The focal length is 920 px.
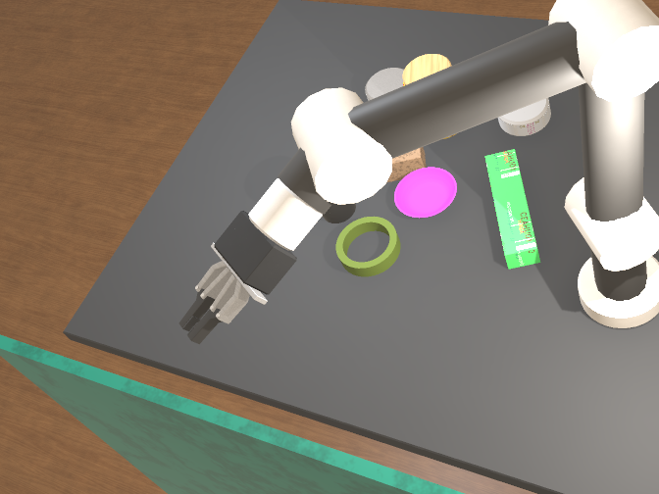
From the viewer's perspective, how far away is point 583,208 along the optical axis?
1125 mm

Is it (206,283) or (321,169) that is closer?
(321,169)

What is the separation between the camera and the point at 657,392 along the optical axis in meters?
1.18

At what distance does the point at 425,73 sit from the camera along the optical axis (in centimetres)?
146.4

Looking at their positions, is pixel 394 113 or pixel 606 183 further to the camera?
pixel 606 183

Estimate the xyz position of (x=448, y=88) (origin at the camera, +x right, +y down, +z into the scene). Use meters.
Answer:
(0.122, -0.162, 0.939)

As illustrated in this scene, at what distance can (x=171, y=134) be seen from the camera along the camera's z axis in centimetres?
293.3

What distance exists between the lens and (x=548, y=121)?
1.48 m

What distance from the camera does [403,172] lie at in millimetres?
1500

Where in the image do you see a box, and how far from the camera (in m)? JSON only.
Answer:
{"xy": [512, 210], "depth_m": 1.364}

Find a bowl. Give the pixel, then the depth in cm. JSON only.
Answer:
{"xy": [425, 192], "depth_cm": 147.9}

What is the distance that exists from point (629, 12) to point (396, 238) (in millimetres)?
619

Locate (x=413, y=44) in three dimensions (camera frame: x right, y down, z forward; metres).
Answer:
(0.155, -0.374, 1.697)

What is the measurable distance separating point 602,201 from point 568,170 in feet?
1.20

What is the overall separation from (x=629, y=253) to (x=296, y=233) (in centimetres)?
41.5

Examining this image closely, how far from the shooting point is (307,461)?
3.825 ft

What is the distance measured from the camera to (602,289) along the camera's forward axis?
1228 mm

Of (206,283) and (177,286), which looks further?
(177,286)

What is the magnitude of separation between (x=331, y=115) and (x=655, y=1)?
6.445ft
